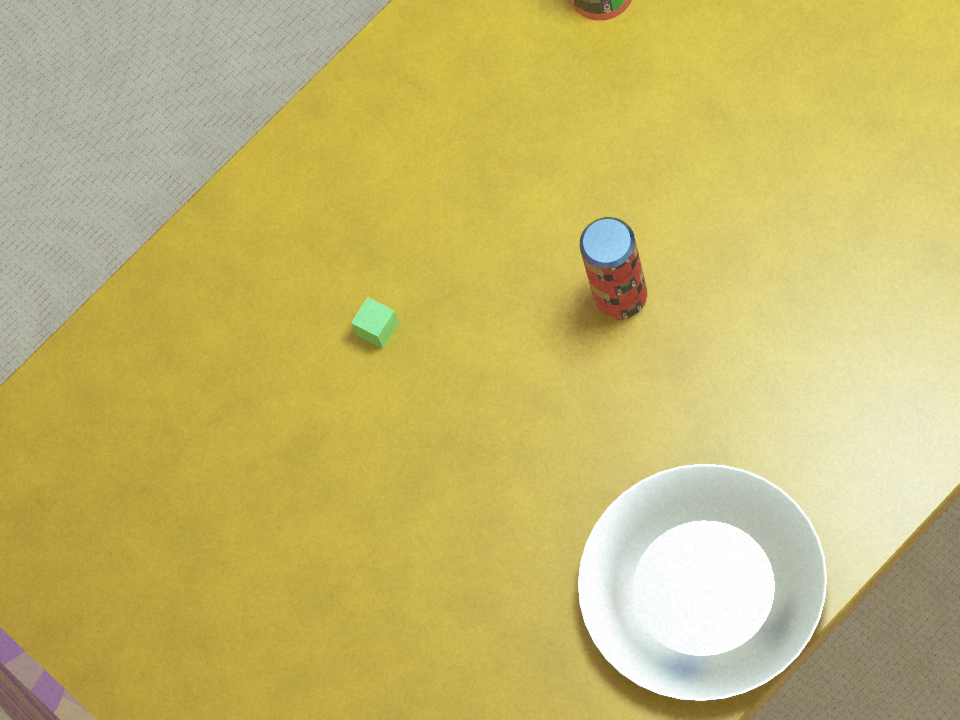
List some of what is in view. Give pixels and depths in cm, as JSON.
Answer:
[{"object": "plate", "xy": [702, 582], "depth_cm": 331.5}, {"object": "can", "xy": [613, 267], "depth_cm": 331.2}]

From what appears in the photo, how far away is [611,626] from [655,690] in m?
0.079

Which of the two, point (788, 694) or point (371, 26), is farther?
point (788, 694)

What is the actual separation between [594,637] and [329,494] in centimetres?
30.8

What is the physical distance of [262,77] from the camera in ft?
15.128

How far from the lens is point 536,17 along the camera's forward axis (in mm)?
3570

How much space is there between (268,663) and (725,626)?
43.7 centimetres

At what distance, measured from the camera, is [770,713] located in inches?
165.10

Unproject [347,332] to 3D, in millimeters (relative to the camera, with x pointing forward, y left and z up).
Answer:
(3467, 131, 27)

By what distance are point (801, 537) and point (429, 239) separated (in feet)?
1.618

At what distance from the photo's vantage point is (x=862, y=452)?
10.979 ft

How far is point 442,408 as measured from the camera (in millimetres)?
3423

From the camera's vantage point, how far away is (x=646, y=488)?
10.955 ft

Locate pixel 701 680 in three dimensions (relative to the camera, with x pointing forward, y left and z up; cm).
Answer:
(326.8, -20.6, -29.8)

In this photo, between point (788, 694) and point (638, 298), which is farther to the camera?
point (788, 694)

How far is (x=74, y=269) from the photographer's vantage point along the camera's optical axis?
454.3cm

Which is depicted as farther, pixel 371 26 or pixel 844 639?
pixel 844 639

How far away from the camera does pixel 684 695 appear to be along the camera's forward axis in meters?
3.255
